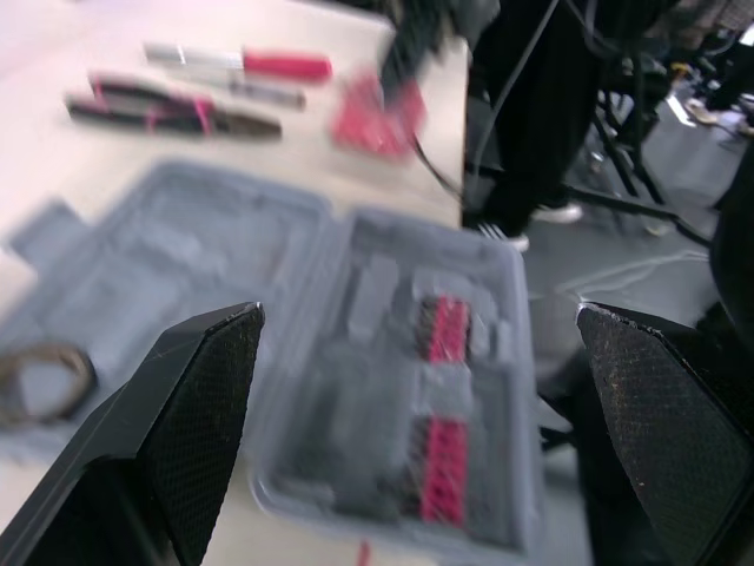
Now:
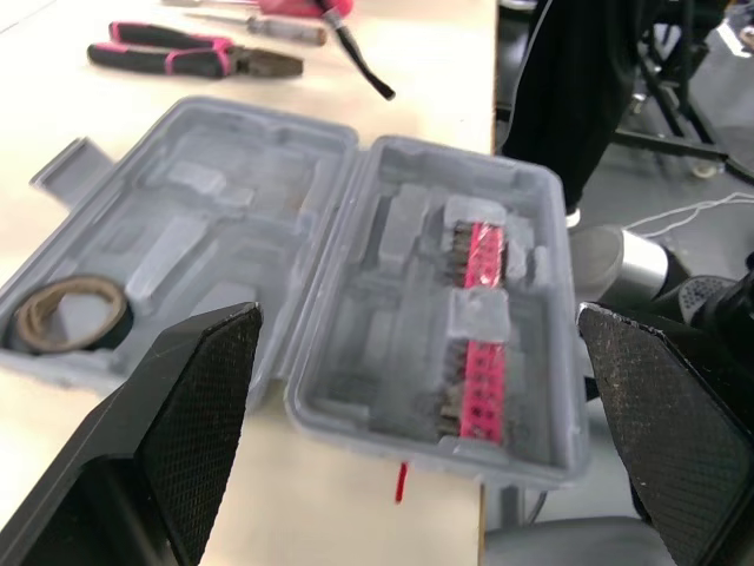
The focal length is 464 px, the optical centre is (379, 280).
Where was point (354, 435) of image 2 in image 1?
[318, 519]
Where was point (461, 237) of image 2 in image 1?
[428, 312]
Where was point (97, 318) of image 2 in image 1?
[59, 389]
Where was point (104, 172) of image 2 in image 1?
[77, 236]
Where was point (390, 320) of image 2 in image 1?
[357, 394]
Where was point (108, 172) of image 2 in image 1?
[82, 236]
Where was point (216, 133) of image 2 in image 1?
[192, 197]
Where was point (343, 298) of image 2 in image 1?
[312, 372]
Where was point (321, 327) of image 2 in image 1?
[289, 403]
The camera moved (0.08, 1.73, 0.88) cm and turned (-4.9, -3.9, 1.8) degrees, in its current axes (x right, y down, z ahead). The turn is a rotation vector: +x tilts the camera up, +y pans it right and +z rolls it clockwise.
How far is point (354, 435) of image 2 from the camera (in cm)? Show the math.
Match in image 1: (318, 519)
Lens distortion: small
Without the rotation = (318, 519) rotated by (4.9, 3.9, -1.8) degrees = (358, 471)
Disparity in y = 471 - 435 = 36 px
Pixels from centre = 471 - 280 = 191 px
Depth = (focal length * move down - pixels from centre * move ahead) / disparity = (464 * 1.73 - 191 * 0.88) / 36 = (802.72 - 168.08) / 36 = 634.64 / 36 = 17.6 cm
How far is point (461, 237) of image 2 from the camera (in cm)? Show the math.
Match in image 1: (428, 312)
Lens distortion: small
Without the rotation = (428, 312) rotated by (4.9, 3.9, -1.8) degrees = (460, 270)
Disparity in y = 270 - 237 = 33 px
Pixels from centre = 270 - 280 = -10 px
Depth = (focal length * move down - pixels from centre * move ahead) / disparity = (464 * 1.73 - (-10) * 0.88) / 33 = (802.72 - (-8.8)) / 33 = 811.52 / 33 = 24.6 cm
